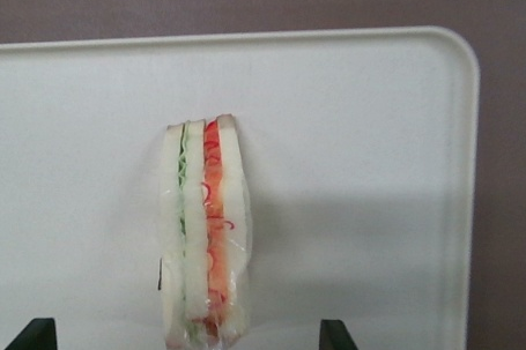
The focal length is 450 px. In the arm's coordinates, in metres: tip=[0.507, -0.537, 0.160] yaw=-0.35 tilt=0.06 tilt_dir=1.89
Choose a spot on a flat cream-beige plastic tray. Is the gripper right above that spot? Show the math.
Flat cream-beige plastic tray: at (26, 153)
Spot straight below the gripper: (207, 262)
Gap right in the image ≈ -0.132 m
Gap up in the image ≈ 0.056 m
Image right, in the arm's axes = (cos(yaw), sin(yaw)) = (cos(-0.35), sin(-0.35)) = (0.939, -0.343)
Image up, in the arm's axes = (-sin(yaw), cos(yaw)) = (0.343, 0.939)
Move = gap right × image right + gap up × image up = -0.132 × (0.939, -0.343) + 0.056 × (0.343, 0.939) = (-0.105, 0.098) m
Goal = tip + move = (0.507, -0.537) + (-0.105, 0.098) = (0.402, -0.439) m
Distance to move = √((-0.105)² + 0.098²) = 0.144 m
Lined up (within 0.02 m)? 0.144 ≥ 0.02, so no
